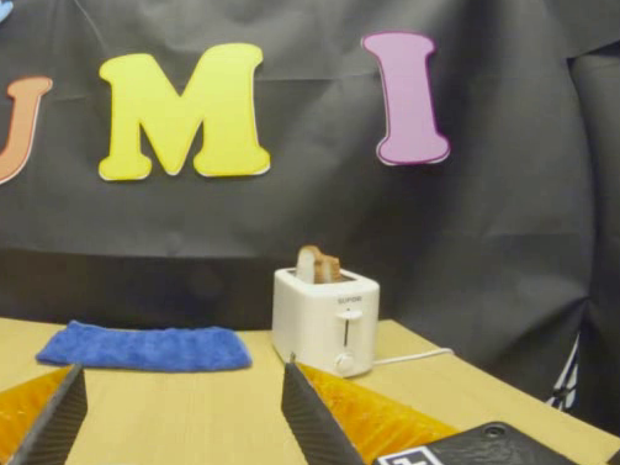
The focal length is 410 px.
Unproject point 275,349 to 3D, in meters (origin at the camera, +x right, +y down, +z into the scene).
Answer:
(-0.052, 0.242, 0.689)

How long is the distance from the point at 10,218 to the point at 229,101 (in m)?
0.57

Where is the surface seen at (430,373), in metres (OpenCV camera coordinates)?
(0.206, 0.249, 0.572)

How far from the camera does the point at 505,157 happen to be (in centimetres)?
76.0

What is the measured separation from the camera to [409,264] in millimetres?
798

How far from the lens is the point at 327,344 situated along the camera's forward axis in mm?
543

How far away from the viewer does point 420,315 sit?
2.666ft

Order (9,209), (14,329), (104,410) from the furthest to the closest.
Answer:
(9,209) → (14,329) → (104,410)

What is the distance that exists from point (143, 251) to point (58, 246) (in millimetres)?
191

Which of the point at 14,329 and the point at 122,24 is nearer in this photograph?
the point at 14,329

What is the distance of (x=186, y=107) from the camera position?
0.73 m

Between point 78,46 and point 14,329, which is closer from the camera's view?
point 14,329

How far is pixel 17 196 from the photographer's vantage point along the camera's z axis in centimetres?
67.2

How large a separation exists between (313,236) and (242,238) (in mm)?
138

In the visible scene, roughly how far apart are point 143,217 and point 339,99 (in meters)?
0.48

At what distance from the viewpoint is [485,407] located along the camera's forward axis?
1.438 ft

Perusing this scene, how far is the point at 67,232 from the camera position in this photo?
0.69m

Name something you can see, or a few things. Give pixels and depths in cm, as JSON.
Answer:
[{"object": "folded blue cloth", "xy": [144, 347], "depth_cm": 60.9}, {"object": "light wood-grain tabletop", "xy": [197, 433], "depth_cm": 39.3}, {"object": "white toaster", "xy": [326, 320], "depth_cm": 54.1}]
